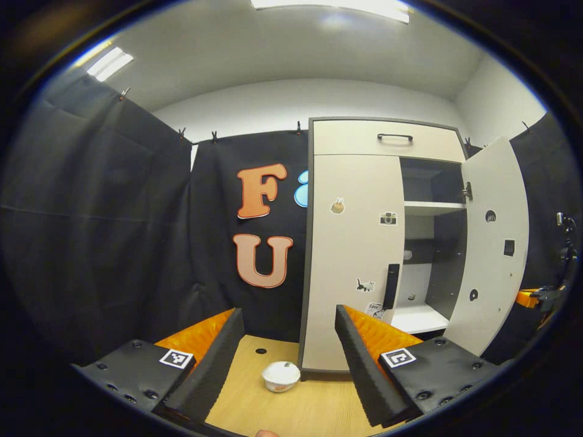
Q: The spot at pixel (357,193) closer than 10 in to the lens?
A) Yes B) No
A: B
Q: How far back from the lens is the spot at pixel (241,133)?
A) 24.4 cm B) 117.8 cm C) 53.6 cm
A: B
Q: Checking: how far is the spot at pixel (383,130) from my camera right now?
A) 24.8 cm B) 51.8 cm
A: B
